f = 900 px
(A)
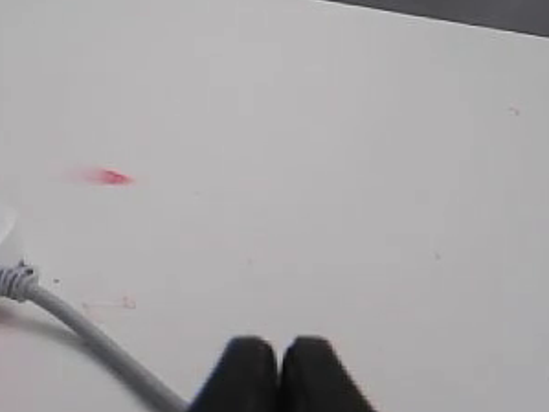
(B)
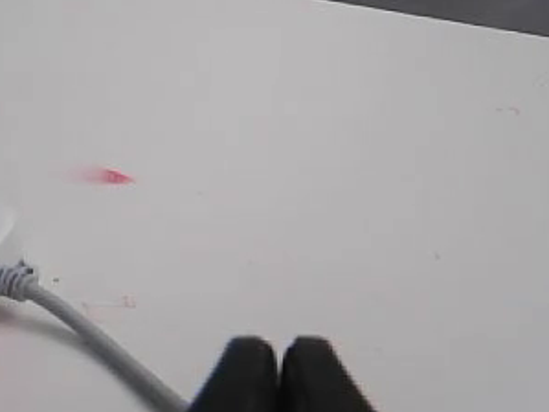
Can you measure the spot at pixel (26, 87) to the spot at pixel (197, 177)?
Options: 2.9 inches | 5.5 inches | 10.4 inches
5.5 inches
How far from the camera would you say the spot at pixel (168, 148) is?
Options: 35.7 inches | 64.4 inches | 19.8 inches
19.8 inches
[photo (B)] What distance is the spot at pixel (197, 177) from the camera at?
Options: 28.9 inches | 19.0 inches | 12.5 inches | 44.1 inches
19.0 inches
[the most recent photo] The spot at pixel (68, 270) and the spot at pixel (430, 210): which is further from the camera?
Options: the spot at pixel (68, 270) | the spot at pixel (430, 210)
the spot at pixel (430, 210)
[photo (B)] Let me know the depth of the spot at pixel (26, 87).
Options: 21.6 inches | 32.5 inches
21.6 inches
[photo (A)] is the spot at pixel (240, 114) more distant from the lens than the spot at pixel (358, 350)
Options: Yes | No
Yes
